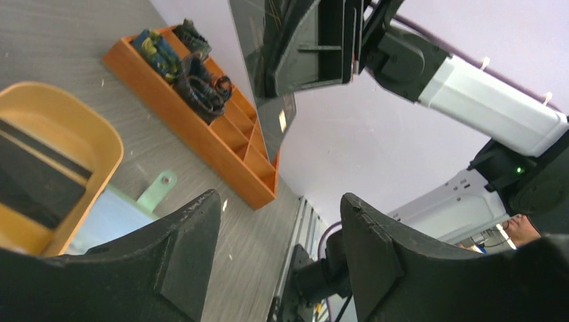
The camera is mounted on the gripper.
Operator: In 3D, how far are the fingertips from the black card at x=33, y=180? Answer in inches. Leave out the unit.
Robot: 9.1
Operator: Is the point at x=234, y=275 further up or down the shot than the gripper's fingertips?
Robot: down
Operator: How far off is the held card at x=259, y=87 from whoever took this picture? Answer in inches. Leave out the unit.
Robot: 5.7
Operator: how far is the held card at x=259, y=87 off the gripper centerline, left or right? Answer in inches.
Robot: left 0.4
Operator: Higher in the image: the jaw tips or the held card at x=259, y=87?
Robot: the held card at x=259, y=87
